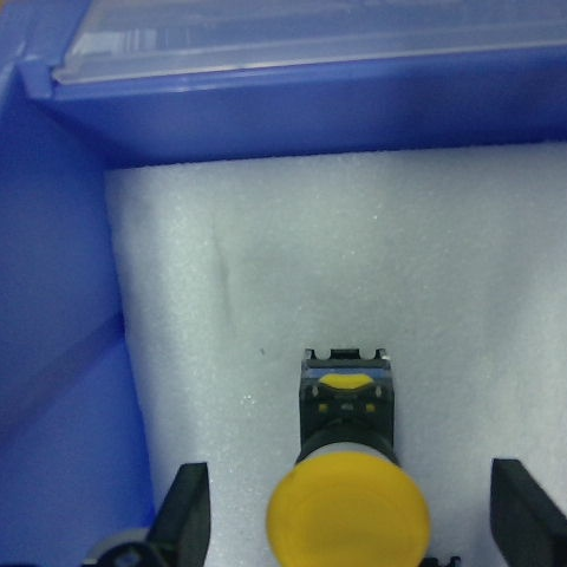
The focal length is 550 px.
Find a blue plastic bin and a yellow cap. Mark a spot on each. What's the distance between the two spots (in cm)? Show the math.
Blue plastic bin: pixel (37, 463), depth ~ 14.5 cm
Yellow cap: pixel (346, 508), depth ~ 12.4 cm
Offset in the image plane ~ 8.1 cm
Depth offset = 14.5 - 12.4 = 2.1 cm
Straight-line distance = sqrt(offset in the image plane**2 + depth offset**2) = sqrt(8.1**2 + 2.1**2) = 8.4 cm
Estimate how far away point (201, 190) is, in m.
0.188
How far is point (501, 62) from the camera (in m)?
0.141
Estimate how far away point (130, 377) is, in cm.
20.3
